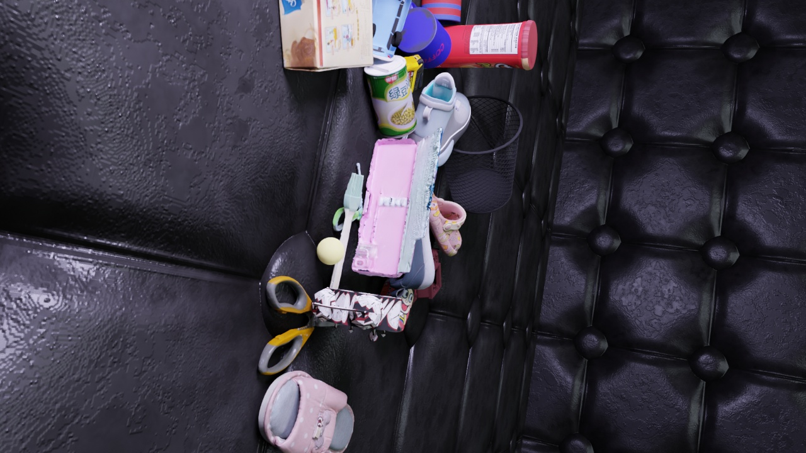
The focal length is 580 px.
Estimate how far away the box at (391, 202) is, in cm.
91.1
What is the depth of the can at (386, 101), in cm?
94.5
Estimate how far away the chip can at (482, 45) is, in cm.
109.0
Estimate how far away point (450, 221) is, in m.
1.18
